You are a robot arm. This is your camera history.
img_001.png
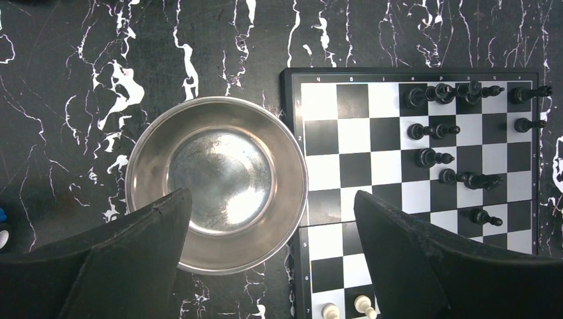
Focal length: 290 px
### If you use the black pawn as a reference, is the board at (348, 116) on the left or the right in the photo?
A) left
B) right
A) left

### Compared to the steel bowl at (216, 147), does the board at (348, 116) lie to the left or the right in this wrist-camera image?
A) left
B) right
B) right

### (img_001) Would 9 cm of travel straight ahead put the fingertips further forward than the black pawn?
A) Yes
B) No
B) No

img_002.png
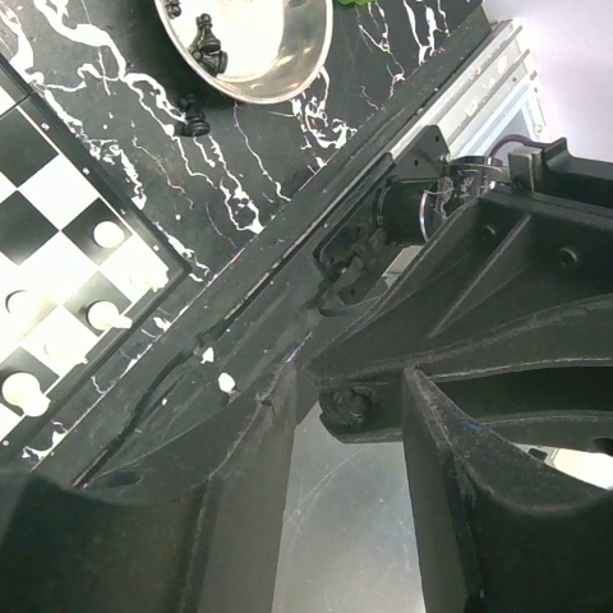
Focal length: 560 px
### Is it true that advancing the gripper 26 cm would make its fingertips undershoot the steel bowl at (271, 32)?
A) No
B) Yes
B) Yes

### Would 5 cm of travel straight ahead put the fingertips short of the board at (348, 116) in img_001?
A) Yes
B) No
A) Yes

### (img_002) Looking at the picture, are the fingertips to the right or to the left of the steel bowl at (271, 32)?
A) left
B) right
B) right

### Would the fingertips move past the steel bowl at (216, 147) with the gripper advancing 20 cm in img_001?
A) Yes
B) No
A) Yes

